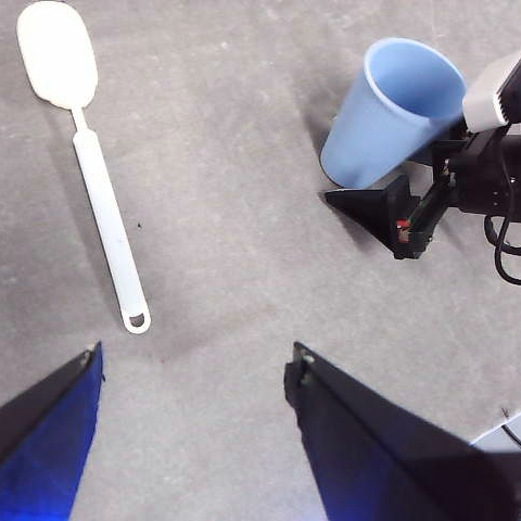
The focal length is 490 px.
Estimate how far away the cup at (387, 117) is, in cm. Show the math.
Physical size ≈ 7.4 cm
Endpoints: (345, 98), (433, 139)
Size in pixels = √((433 − 345)² + (139 − 98)²) = 97 px
Depth = focal length × physical size ÷ size in pixels = 490 × 7.4 ÷ 97 = 37.4 cm
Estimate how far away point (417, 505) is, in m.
0.07
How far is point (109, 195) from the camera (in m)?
0.38
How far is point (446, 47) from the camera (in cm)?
56.6
